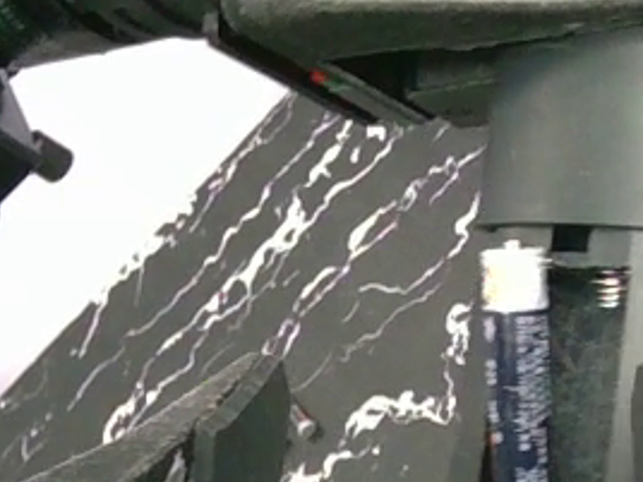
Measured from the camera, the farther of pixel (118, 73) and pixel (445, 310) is pixel (118, 73).
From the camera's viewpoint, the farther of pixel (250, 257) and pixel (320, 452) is pixel (250, 257).
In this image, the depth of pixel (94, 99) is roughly 0.716 m.
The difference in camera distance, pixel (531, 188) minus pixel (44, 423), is -0.552 m.
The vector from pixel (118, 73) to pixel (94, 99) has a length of 0.023 m.
